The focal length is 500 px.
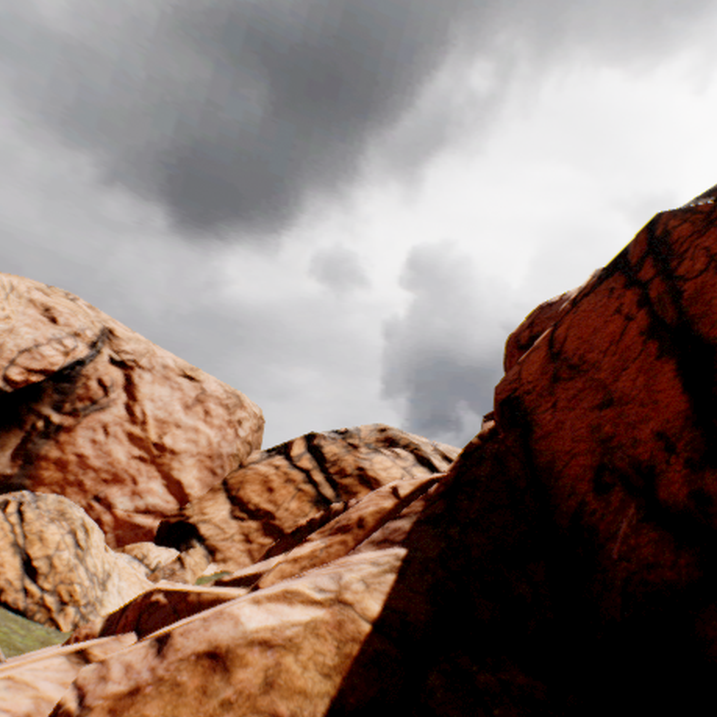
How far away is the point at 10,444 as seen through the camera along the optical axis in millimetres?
29481

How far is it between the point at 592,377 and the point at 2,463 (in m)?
32.7

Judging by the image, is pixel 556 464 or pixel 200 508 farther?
pixel 200 508

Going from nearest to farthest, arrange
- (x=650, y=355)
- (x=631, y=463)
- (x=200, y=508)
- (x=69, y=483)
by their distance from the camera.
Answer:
(x=631, y=463)
(x=650, y=355)
(x=69, y=483)
(x=200, y=508)

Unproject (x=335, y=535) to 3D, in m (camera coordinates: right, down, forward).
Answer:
(-0.75, 5.18, 14.61)

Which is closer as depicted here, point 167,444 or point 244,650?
point 244,650

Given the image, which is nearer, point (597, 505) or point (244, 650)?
point (244, 650)

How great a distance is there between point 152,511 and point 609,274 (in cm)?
3090

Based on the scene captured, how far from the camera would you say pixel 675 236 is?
38.0ft

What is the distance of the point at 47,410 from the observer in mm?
31381

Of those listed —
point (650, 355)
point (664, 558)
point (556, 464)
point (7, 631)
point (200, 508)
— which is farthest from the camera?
point (200, 508)

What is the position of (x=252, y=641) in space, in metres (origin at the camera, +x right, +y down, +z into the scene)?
(-1.55, 4.06, 7.06)

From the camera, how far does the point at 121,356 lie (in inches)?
1406

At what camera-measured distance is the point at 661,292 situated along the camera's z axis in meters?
11.1

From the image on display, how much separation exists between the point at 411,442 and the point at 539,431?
1230 inches

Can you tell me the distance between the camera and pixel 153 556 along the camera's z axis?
1053 inches

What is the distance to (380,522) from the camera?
1436cm

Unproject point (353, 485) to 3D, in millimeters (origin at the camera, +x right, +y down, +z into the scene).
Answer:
(-487, 8997, 35455)

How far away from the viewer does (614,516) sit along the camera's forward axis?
32.1 feet

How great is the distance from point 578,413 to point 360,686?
24.8 ft

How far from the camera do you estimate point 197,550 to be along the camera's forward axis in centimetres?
2991

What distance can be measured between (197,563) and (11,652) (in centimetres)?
1470

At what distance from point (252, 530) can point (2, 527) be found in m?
16.2
